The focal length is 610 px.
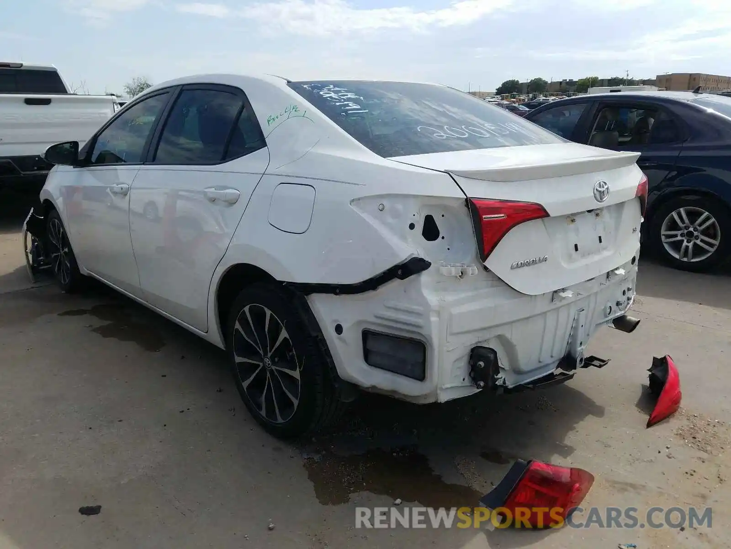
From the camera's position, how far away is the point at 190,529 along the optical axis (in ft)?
7.95

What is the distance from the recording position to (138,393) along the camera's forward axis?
352 centimetres

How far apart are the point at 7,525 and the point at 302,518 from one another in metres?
1.18

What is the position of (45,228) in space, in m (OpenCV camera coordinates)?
(-2.84, -0.41, 5.43)

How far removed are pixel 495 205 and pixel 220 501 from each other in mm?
1666

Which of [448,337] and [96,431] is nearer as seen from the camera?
[448,337]

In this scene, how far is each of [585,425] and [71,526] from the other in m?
2.42

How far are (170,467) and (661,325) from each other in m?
3.51

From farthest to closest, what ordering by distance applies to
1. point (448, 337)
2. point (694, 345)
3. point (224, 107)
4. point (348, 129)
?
point (694, 345) → point (224, 107) → point (348, 129) → point (448, 337)

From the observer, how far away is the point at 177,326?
4.52 meters

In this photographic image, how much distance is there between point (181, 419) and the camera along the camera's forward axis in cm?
324

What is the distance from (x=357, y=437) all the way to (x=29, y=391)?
6.42 ft

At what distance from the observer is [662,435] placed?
3035mm

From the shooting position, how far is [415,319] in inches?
89.4

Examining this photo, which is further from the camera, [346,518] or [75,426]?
[75,426]

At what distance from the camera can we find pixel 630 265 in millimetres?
3086

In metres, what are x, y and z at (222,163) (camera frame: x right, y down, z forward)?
(-0.72, -0.56, 3.10)

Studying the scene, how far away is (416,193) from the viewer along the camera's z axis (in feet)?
7.42

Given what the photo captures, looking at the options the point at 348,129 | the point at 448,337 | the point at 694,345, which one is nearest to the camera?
the point at 448,337

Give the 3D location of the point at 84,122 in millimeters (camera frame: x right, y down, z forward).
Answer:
(-3566, -1926, 7750)

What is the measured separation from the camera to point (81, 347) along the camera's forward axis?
4.15 meters

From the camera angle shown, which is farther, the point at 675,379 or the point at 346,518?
the point at 675,379

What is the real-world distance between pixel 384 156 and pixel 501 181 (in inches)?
19.4
